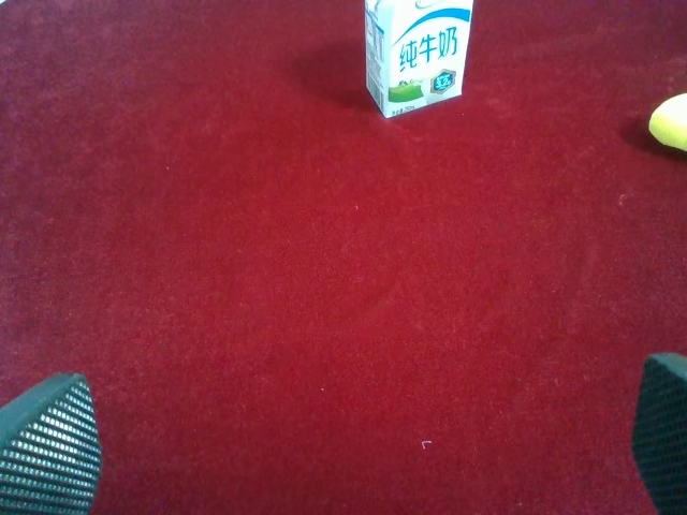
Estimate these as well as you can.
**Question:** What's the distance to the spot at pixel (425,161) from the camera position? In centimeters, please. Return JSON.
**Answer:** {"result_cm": 46.7}

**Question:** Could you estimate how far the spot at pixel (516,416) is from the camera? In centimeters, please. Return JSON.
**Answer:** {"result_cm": 36.2}

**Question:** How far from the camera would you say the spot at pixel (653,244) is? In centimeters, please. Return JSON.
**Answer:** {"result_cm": 42.2}

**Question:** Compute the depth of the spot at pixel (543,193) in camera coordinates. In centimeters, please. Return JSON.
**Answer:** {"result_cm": 44.7}

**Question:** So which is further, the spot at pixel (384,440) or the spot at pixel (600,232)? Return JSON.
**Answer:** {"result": "spot at pixel (600,232)"}

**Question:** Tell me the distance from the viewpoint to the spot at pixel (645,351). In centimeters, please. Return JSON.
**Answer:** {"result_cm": 38.1}

